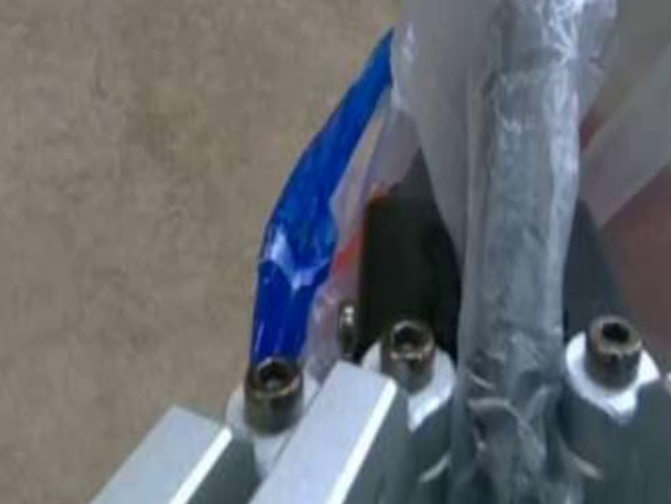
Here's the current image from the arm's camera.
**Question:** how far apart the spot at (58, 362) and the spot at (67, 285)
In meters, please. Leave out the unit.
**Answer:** 0.044

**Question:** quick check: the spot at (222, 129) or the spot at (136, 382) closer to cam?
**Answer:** spot at (136, 382)

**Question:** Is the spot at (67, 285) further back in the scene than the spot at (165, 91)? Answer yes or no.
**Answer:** no

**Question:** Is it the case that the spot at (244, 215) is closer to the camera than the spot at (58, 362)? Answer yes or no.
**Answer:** no

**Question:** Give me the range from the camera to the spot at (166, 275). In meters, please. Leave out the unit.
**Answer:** 0.525

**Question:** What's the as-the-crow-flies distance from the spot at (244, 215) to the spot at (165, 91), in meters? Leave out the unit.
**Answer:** 0.111

